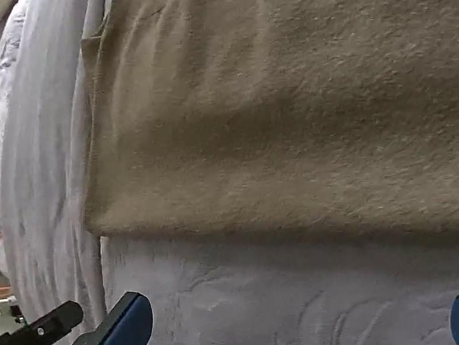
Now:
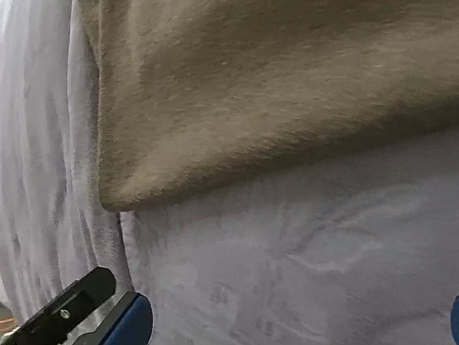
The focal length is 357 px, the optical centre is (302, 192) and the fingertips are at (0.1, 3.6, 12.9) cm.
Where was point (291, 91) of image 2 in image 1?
[188, 193]
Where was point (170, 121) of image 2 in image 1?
[129, 184]
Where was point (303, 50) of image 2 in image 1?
[198, 166]
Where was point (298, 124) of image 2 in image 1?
[187, 218]
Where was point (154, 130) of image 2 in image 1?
[120, 186]
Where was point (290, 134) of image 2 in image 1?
[183, 223]
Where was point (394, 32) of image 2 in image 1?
[245, 169]
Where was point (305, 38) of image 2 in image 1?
[200, 158]
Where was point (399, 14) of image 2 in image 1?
[251, 156]
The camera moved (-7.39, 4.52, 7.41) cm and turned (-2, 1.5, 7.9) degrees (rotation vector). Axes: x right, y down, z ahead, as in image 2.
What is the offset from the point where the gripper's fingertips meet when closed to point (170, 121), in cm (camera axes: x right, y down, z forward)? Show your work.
Same point in image 1: (129, 184)
Lens distortion: too large to triangulate
Depth by eye ≈ 18.8 cm
Right of the camera ≈ -7.4 cm
Down from the camera ≈ -4.0 cm
Offset = (right, down, depth) - fingertips = (-7.4, -4.0, 18.8) - (0.1, 3.6, 12.9) = (-7.5, -7.6, 5.9) cm
Between the fingers? no
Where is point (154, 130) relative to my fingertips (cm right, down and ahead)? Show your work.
Same point in image 1: (120, 186)
Lens distortion: too large to triangulate
Depth by eye ≈ 19.7 cm
Right of the camera ≈ -8.8 cm
Down from the camera ≈ -3.7 cm
Offset = (right, down, depth) - fingertips = (-8.8, -3.7, 19.7) - (0.1, 3.6, 12.9) = (-8.9, -7.3, 6.8) cm
Between the fingers? no
